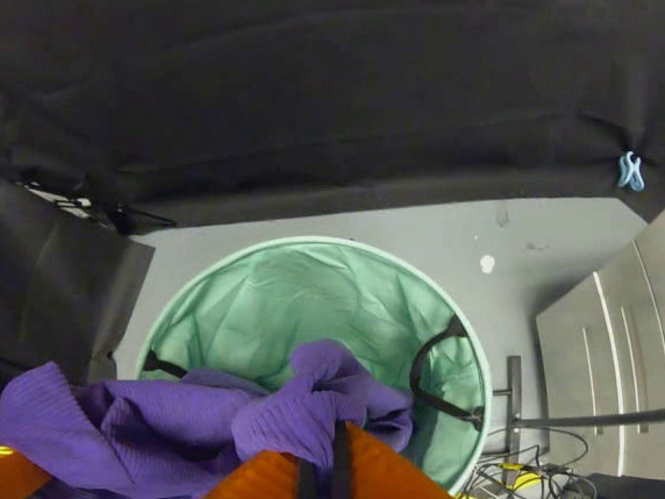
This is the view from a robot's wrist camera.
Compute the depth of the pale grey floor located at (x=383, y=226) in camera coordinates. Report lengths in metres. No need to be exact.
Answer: 1.02 metres
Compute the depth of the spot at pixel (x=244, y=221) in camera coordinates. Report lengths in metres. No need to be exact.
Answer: 1.07 metres
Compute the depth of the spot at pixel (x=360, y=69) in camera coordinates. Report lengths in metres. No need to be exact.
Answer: 0.62 metres
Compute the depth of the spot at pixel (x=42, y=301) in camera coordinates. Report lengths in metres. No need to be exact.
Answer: 0.71 metres
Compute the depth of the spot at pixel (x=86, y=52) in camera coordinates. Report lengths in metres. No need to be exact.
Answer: 0.46 metres
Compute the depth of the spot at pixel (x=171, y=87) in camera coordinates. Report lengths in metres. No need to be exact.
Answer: 0.59 metres
